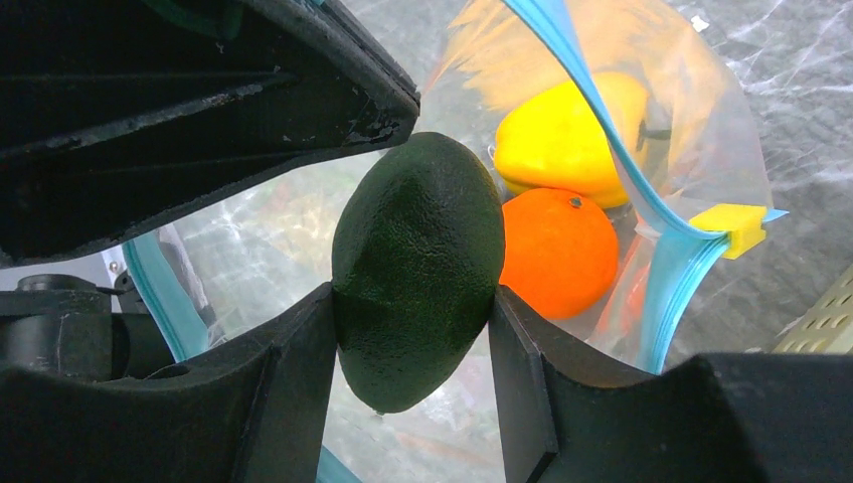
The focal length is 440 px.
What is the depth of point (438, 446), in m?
0.296
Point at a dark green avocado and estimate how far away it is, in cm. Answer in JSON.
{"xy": [418, 233], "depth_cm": 12.1}
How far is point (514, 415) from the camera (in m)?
0.098
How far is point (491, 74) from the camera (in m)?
0.339
